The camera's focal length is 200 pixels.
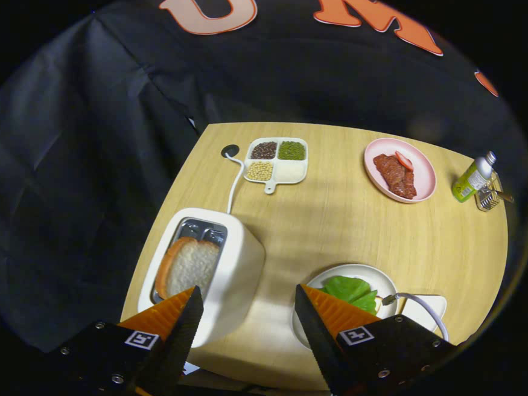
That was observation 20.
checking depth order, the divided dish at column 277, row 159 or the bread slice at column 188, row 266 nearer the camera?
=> the bread slice
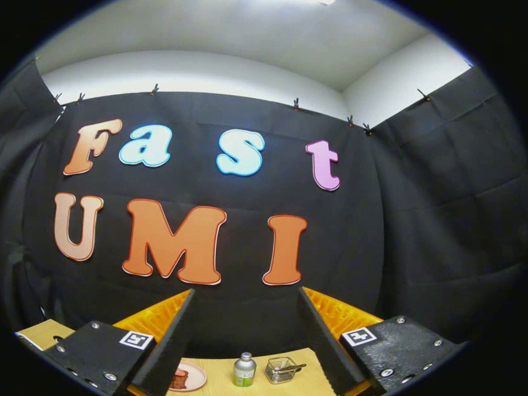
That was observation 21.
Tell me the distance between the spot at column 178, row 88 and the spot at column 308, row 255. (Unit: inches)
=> 50.1 in
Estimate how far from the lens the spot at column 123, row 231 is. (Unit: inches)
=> 22.0 in
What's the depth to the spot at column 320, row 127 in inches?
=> 37.2 in
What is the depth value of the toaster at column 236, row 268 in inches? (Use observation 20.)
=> 8.7 in
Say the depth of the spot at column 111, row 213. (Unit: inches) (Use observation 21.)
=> 22.2 in
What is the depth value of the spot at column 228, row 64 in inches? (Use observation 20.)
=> 20.2 in
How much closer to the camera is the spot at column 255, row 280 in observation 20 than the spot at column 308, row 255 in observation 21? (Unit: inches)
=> 14.3 in
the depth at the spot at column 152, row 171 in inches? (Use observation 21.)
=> 25.7 in
